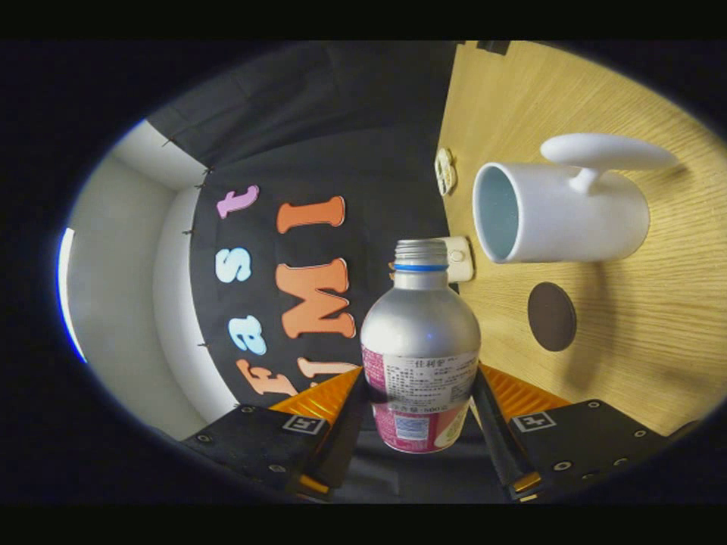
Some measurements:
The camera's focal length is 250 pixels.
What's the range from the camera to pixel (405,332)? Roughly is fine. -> approximately 102 mm
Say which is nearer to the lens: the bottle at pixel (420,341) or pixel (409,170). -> the bottle at pixel (420,341)
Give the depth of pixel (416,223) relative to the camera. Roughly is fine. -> approximately 776 mm
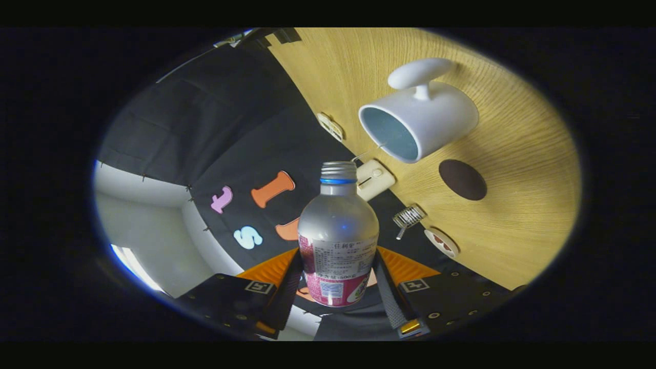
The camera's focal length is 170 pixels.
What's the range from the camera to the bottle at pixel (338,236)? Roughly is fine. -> approximately 103 mm
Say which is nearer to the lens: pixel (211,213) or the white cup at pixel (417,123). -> the white cup at pixel (417,123)
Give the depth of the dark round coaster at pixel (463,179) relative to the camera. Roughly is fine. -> approximately 189 mm
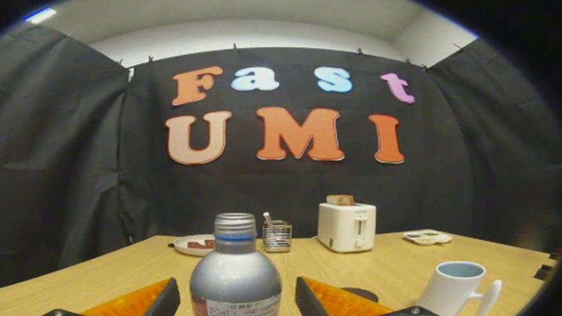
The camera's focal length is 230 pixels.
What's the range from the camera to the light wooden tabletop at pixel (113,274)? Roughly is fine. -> approximately 315 mm
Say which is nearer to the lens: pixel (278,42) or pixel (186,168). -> pixel (186,168)
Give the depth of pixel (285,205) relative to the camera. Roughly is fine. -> approximately 963 mm
